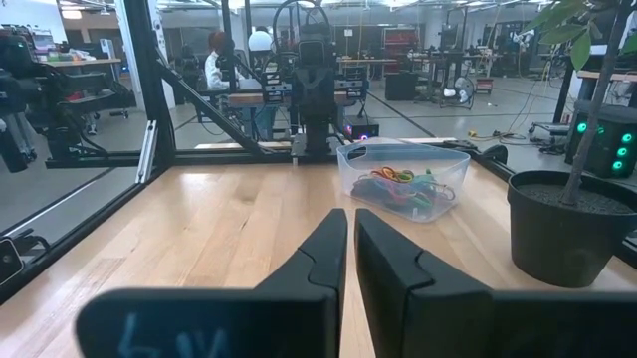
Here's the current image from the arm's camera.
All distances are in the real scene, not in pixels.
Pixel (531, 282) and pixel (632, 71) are 271.7 cm apart.
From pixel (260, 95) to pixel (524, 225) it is 176.4 cm.
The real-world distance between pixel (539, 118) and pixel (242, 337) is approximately 497.2 cm.
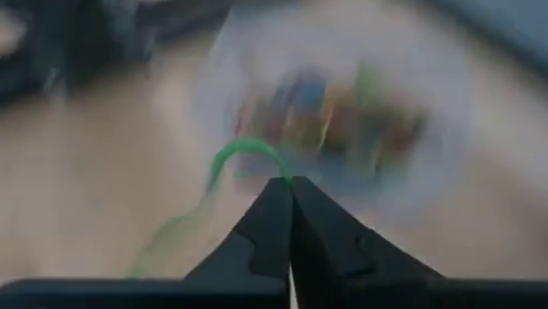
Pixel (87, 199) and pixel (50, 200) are 3.1 cm apart.
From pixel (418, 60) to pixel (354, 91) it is 8.7 cm.
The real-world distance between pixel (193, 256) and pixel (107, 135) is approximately 15.0 cm.
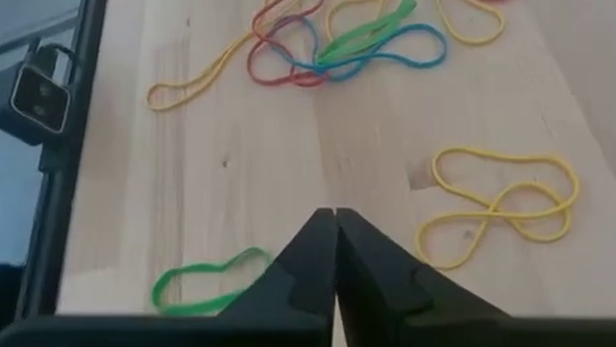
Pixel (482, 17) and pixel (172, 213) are 23.1 cm apart.
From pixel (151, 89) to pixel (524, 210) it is 26.9 cm.
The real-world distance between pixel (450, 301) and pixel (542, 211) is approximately 17.2 cm.
